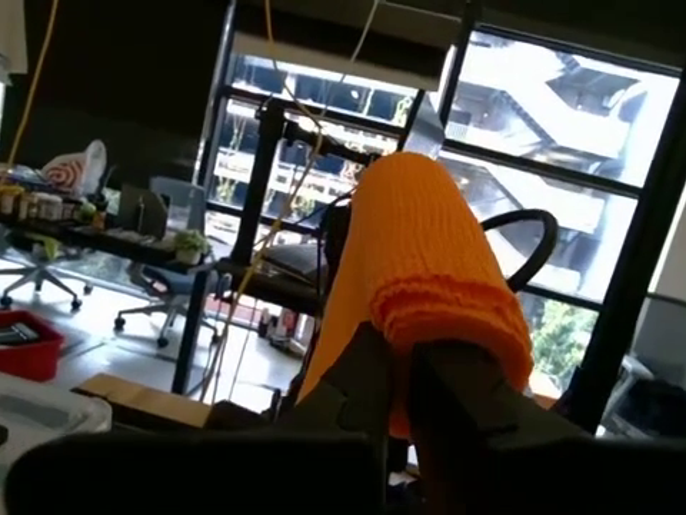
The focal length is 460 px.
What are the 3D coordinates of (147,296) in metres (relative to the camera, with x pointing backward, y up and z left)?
(-3.219, -0.275, 1.363)

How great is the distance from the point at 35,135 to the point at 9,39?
27.27 inches

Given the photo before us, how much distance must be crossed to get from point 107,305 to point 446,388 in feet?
12.047

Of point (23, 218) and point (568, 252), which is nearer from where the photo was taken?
point (23, 218)

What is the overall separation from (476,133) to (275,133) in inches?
90.81

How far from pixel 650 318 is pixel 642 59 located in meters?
1.598

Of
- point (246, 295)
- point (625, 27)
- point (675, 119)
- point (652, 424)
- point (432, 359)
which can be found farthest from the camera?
point (625, 27)

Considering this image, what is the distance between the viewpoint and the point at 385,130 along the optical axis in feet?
10.402

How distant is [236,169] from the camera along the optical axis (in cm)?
335.2

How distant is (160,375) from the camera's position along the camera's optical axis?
2623 millimetres

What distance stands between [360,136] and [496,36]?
3.510 feet

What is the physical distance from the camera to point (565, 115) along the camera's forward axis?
2965 mm

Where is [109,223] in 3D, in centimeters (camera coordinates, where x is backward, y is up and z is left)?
(-219.9, 16.0, 111.6)

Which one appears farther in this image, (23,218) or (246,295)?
(23,218)

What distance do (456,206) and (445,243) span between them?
2.2cm

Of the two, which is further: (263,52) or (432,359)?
(263,52)

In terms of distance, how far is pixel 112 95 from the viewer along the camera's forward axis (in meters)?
3.308

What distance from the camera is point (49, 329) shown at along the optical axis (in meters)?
2.359

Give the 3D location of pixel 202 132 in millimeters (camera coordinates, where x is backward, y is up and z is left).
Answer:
(-3292, 888, 1003)

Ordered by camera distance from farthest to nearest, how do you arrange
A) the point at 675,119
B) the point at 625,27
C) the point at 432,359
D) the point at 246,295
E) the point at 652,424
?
1. the point at 625,27
2. the point at 652,424
3. the point at 246,295
4. the point at 675,119
5. the point at 432,359

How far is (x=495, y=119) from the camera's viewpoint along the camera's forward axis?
119.64 inches

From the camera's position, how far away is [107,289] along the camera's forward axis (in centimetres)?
327.6

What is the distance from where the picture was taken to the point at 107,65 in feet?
10.803
